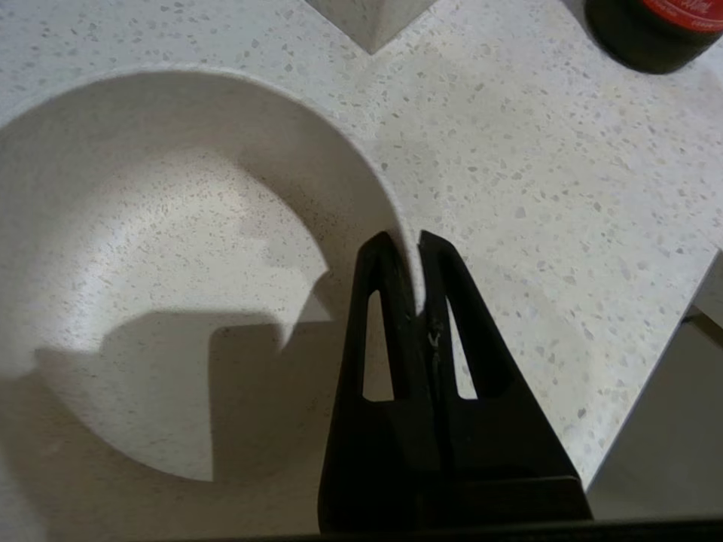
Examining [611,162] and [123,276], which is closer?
[123,276]

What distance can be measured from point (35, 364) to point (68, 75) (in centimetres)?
10.9

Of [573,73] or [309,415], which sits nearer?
[309,415]

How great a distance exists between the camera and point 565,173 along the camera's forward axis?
0.661ft

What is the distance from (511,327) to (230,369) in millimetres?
99

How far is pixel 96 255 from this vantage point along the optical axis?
14.9cm

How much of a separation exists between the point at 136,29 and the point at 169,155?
0.258 feet

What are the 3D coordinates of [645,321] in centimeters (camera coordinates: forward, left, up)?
(18.6, -11.1, -2.0)

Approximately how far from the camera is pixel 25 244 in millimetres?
135

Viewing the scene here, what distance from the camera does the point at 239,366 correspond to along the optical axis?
0.147 metres

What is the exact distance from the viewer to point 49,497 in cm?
11.4

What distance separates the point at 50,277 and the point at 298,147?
8.0 centimetres

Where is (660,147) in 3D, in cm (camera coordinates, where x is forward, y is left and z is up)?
(21.4, -13.4, 5.6)

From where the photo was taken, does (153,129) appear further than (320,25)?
No

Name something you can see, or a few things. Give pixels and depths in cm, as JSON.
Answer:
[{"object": "table", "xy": [574, 226], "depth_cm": 19.4}]

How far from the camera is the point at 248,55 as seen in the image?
0.635 feet

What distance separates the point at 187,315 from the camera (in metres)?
0.150

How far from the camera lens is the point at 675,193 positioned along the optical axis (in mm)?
208
